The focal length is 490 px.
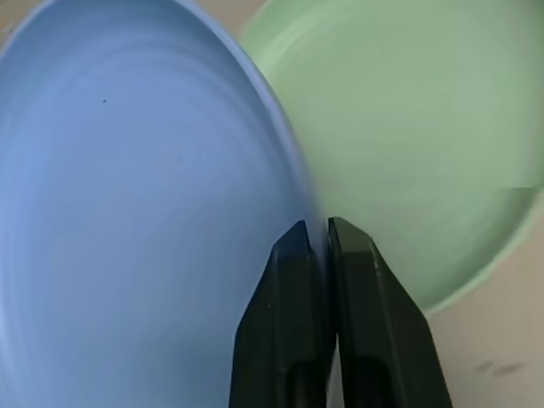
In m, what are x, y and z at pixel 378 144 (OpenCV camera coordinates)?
(0.050, -0.028, 0.233)

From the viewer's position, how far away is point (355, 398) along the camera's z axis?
84mm

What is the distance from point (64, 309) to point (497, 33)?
21.9cm

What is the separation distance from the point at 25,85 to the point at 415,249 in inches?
6.51

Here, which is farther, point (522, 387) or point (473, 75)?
point (473, 75)

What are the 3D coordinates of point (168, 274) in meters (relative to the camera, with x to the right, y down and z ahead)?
(-0.034, 0.024, 0.165)

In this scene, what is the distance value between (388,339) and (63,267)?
147 mm

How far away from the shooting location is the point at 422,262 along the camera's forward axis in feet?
0.659

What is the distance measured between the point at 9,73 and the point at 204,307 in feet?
0.372

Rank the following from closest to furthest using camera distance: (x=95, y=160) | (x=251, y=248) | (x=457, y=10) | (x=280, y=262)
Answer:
1. (x=280, y=262)
2. (x=251, y=248)
3. (x=95, y=160)
4. (x=457, y=10)

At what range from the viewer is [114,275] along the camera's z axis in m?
0.178

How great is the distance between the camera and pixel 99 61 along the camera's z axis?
0.175 meters

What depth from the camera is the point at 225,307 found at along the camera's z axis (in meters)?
0.151

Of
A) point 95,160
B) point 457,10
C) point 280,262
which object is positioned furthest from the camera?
point 457,10

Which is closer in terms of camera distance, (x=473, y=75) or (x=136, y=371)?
(x=136, y=371)

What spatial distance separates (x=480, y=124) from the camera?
214mm

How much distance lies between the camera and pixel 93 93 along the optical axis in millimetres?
179

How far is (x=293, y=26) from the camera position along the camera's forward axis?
273 mm

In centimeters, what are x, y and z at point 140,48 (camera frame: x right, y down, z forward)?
(-4.4, -5.2, 16.6)

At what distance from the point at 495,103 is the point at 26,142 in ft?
0.643

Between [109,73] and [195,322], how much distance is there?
0.091 meters

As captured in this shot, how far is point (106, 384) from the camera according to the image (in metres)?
0.174

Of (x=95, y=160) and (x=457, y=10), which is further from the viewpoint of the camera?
(x=457, y=10)
